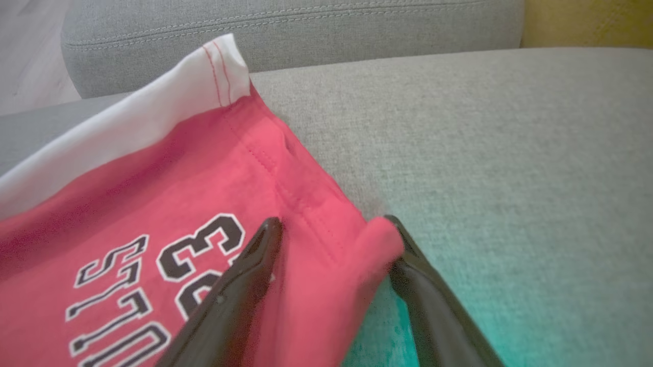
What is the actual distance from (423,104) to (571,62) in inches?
3.78

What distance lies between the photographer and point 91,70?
0.280 metres

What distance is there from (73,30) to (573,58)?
18.06 inches

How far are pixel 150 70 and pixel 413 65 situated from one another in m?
0.294

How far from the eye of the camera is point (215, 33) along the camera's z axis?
252 millimetres

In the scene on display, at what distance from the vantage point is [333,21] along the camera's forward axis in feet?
0.803

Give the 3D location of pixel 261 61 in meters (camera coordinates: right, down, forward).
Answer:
(-0.071, -0.154, 0.269)

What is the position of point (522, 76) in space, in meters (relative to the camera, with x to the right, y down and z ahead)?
(0.102, -0.067, 0.128)

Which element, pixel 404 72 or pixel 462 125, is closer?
pixel 462 125

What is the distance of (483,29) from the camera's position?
249 mm

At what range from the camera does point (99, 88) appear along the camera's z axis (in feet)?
0.962

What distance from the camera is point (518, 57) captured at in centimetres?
13.7

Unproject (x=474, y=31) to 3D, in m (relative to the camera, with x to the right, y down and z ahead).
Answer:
(0.151, -0.176, 0.250)

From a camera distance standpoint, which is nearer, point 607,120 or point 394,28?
point 607,120

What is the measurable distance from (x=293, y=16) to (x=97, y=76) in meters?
0.245

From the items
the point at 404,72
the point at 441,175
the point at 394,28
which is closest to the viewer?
the point at 441,175

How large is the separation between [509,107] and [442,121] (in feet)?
0.114

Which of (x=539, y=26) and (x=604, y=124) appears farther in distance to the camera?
(x=539, y=26)

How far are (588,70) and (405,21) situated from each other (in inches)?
6.73

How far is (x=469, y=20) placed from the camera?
0.243m

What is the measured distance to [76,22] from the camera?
10.31 inches

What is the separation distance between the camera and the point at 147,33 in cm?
25.4

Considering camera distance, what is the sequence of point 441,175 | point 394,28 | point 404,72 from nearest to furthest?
1. point 441,175
2. point 404,72
3. point 394,28
